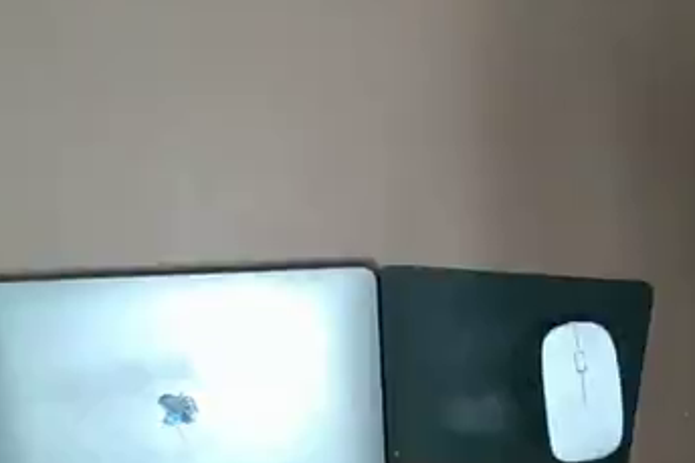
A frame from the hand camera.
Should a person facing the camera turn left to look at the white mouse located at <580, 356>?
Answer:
Yes
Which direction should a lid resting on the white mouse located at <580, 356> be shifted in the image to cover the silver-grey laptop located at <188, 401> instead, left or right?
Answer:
Left
